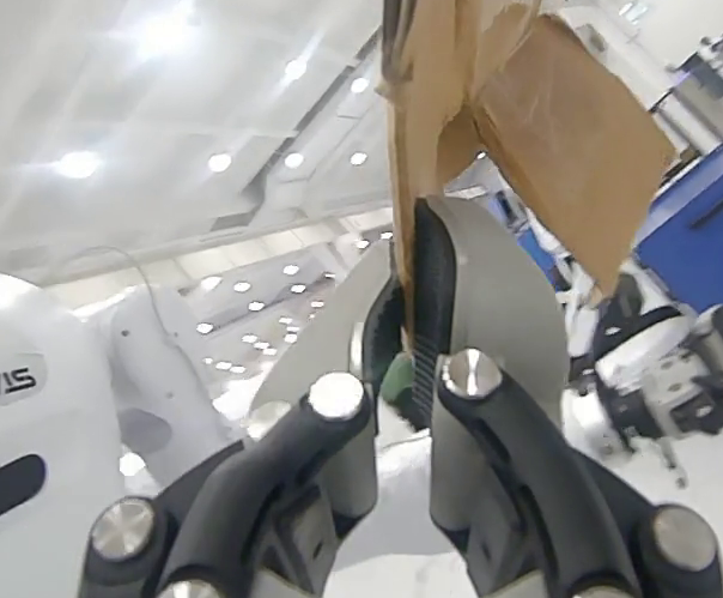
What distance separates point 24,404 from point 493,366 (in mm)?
310

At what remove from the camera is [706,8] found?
5.16 m

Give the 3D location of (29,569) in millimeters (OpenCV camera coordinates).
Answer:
(-171, 140, 313)

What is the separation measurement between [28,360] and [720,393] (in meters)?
0.49

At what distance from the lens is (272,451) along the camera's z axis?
80 mm

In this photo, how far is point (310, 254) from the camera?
21.110 feet

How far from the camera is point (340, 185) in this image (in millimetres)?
6531

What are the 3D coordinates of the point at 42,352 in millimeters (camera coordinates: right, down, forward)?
(-188, 31, 351)

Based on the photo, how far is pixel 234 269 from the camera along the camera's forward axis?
20.267 ft

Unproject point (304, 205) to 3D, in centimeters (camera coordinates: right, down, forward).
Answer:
(-56.1, -109.8, 651.5)

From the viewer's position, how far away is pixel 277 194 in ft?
20.64

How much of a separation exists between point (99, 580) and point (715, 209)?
4.952ft

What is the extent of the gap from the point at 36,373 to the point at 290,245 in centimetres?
615.8

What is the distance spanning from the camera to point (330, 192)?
6.56 meters

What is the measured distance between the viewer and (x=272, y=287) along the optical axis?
6.25 m

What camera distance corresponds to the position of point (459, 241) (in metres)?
0.10
